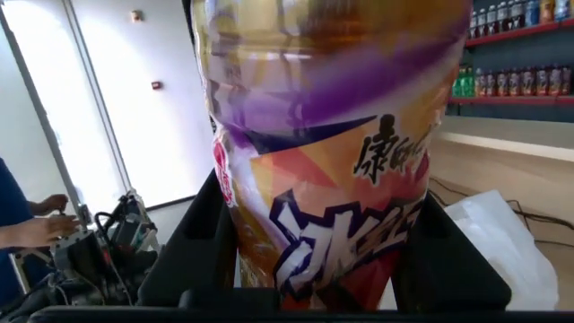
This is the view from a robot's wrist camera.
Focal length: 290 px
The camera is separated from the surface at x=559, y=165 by 50.5 cm.
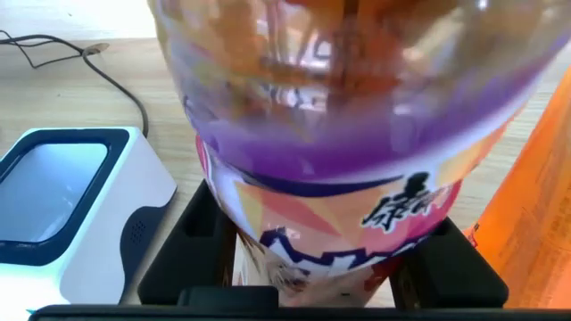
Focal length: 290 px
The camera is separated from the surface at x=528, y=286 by 9.0 cm.
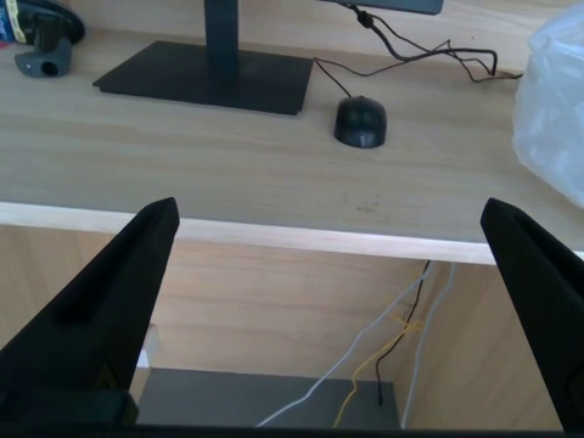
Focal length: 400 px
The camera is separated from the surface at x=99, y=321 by 8.2 cm.
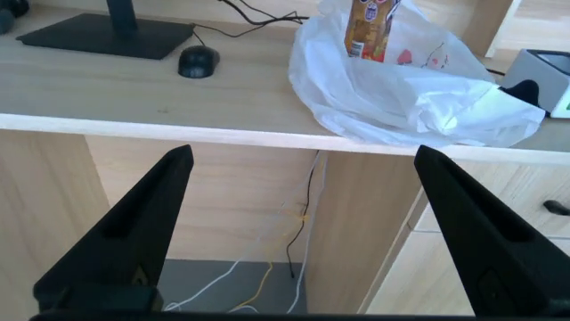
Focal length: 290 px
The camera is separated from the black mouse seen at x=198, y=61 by 42.6 cm.
